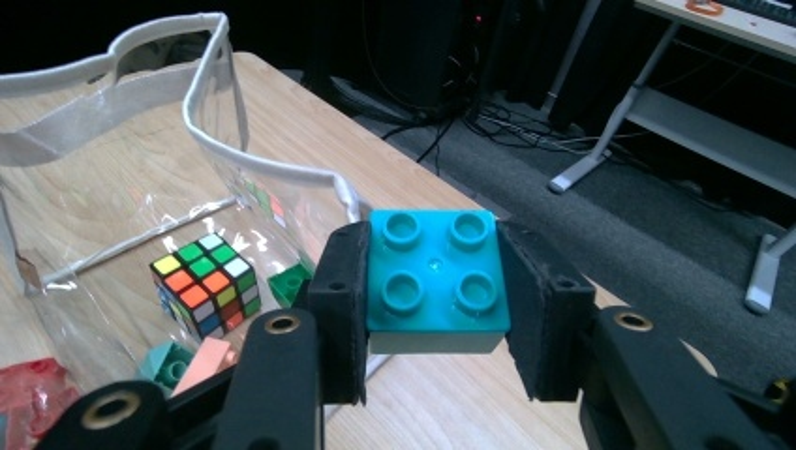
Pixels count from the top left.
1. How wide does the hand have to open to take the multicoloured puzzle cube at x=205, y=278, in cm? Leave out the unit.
7.8
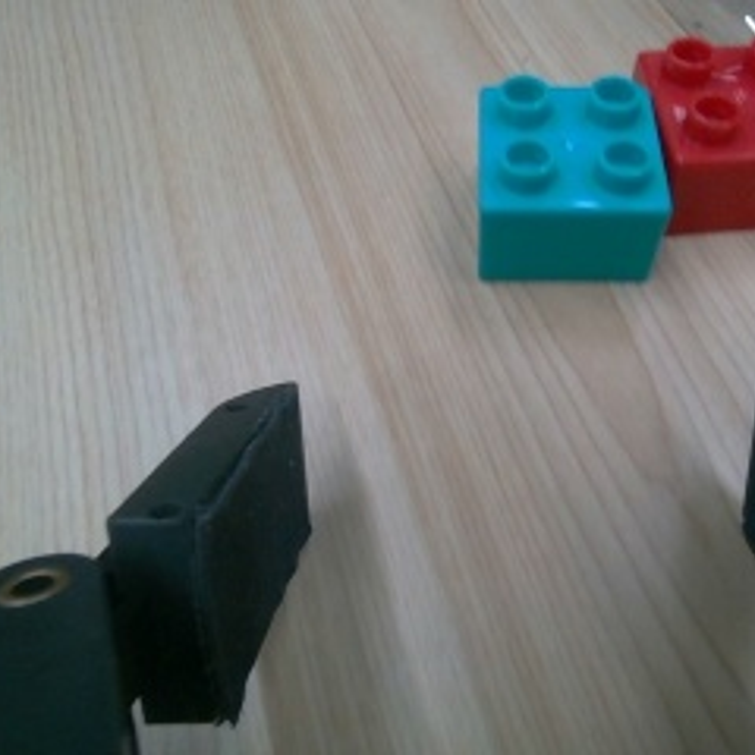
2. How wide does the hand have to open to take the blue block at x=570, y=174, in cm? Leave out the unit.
3.1
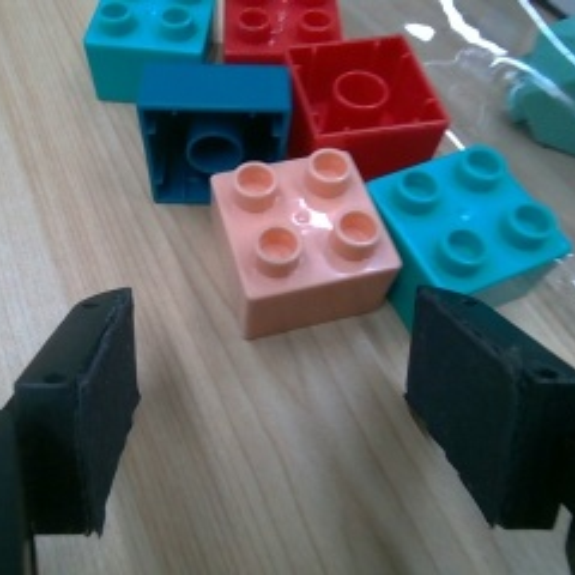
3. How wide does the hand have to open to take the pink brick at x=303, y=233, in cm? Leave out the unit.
3.0
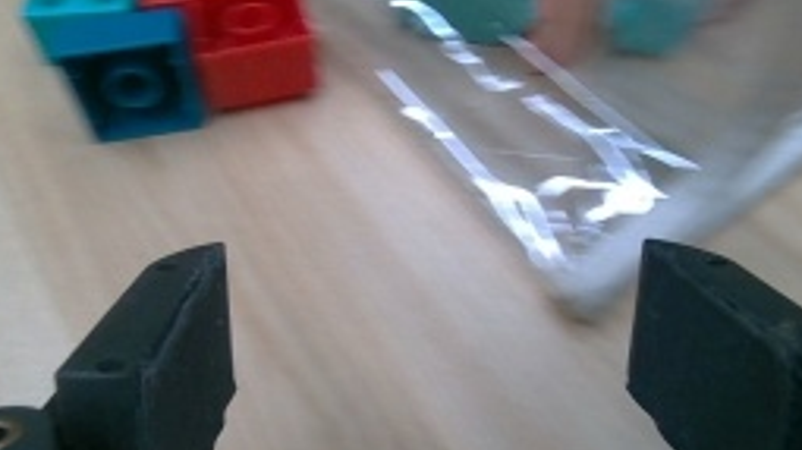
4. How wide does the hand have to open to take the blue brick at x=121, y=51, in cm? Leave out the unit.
3.2
